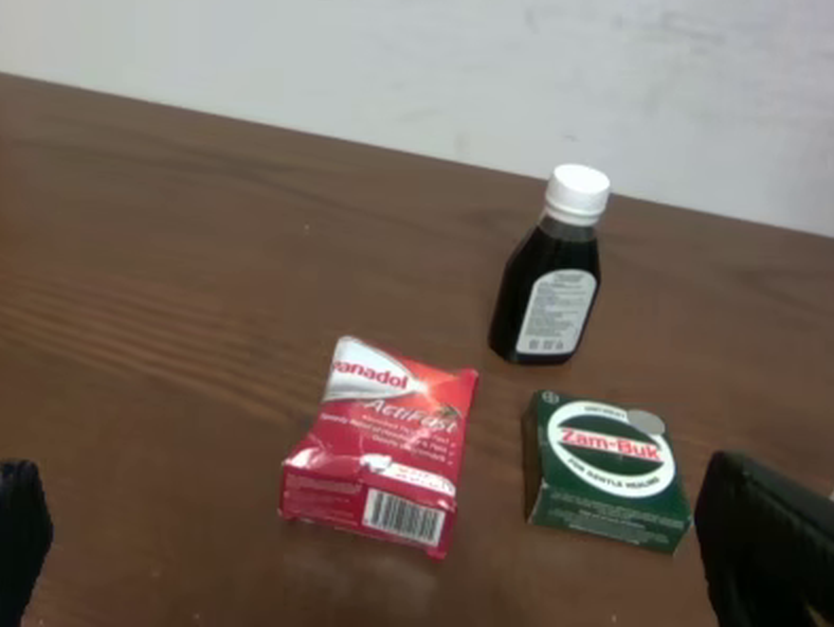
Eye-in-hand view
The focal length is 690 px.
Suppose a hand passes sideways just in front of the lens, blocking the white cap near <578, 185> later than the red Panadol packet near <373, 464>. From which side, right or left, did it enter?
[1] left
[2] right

1

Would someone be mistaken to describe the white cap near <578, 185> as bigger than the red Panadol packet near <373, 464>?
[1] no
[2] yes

2

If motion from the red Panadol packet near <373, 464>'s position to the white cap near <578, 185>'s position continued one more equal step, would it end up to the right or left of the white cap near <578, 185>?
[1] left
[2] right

2

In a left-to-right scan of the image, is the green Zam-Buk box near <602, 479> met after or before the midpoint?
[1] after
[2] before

1

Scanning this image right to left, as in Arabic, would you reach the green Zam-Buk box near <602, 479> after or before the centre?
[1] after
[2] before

2

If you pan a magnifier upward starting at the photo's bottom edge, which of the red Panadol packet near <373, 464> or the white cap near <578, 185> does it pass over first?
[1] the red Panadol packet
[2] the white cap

1

